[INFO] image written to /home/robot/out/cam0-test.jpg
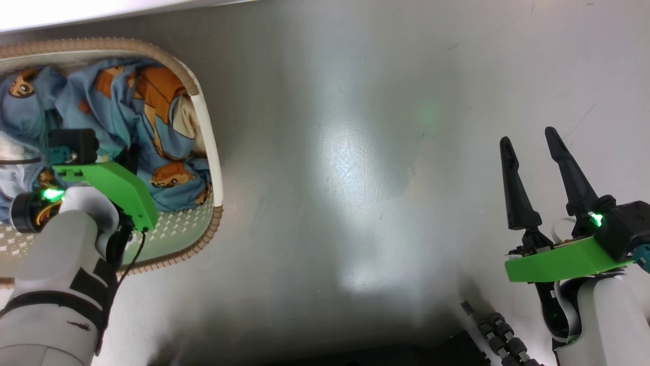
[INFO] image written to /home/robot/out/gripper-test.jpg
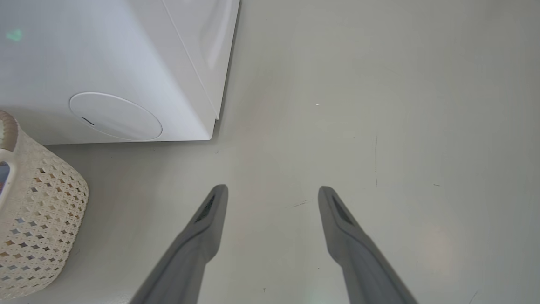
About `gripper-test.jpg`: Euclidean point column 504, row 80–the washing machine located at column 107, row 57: 53.8 centimeters.
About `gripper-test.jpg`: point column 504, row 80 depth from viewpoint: 35.8 centimeters.
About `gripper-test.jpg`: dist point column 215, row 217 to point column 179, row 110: 21.7 centimeters.
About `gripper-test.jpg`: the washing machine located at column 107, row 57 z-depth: 19.8 centimeters.
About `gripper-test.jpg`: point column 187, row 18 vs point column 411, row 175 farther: Point column 411, row 175.
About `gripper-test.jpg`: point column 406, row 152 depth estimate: 32.1 centimeters.
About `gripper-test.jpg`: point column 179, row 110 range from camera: 26.7 centimeters.
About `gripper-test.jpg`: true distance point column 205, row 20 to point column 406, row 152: 32.1 centimeters.
